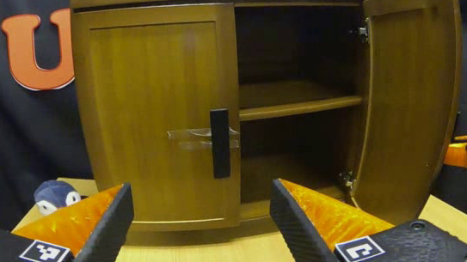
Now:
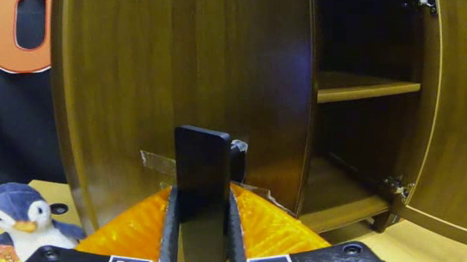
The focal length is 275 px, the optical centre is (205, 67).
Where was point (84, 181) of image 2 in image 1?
[106, 174]
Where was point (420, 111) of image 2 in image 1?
[360, 119]
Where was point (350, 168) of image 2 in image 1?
[318, 162]
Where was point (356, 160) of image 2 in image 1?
[322, 155]
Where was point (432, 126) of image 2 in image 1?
[369, 133]
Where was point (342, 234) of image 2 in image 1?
hidden
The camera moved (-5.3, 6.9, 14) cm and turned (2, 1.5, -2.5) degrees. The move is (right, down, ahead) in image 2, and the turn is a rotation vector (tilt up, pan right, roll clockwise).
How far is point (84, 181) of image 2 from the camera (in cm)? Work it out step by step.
In image 1: (106, 174)
Lens distortion: too large to triangulate
Depth ≈ 26.6 cm
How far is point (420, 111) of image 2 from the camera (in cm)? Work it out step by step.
In image 1: (360, 119)
Lens distortion: too large to triangulate
Depth ≈ 33.7 cm
